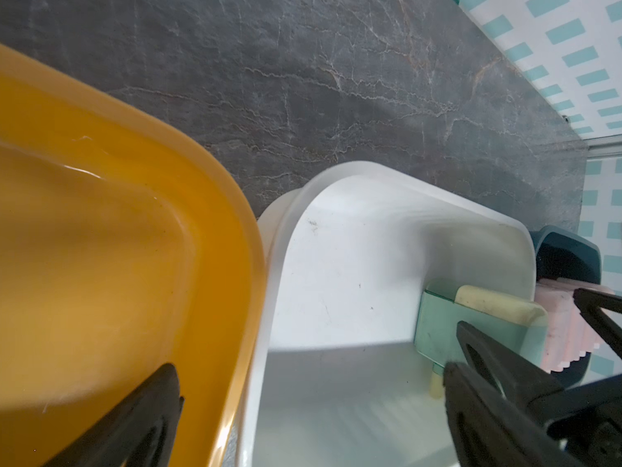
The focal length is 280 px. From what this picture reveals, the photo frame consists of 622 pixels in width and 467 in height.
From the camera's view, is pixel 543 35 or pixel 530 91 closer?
pixel 543 35

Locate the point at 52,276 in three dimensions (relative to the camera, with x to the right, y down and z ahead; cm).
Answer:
(-10.9, 1.7, 11.5)

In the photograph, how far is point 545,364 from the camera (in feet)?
0.780

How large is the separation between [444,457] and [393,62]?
0.887 ft

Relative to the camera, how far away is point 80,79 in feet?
0.381

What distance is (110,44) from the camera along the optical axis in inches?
4.74

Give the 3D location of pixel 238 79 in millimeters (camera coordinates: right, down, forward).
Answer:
(-41, -82, 153)

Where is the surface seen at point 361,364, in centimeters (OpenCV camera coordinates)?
(4.0, 9.7, 22.2)

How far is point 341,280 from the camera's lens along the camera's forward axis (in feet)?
0.668

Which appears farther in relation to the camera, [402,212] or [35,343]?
[402,212]

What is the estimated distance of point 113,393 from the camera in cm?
13.1

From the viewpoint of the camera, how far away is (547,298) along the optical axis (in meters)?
0.236

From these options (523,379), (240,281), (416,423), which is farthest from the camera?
(416,423)

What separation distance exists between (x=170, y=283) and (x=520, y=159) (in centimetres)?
42.3

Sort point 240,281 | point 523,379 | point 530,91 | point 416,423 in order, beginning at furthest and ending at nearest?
point 530,91, point 416,423, point 523,379, point 240,281

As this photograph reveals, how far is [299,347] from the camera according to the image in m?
0.188

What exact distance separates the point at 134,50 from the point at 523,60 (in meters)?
0.463

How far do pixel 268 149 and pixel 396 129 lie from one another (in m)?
0.118

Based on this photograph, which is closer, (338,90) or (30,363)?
(30,363)

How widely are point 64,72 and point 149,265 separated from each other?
0.085 meters

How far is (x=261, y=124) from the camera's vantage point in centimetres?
16.3

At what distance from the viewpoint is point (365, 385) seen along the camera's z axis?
0.226 meters

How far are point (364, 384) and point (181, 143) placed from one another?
21.4 centimetres
